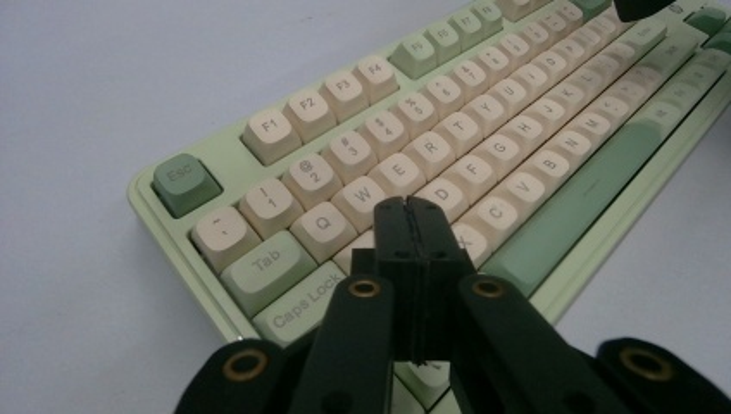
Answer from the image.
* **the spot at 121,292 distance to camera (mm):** 147
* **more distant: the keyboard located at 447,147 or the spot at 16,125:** spot at 16,125
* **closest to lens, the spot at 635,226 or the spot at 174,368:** spot at 174,368
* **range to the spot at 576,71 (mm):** 198
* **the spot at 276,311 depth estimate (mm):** 116
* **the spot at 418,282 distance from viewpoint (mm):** 73
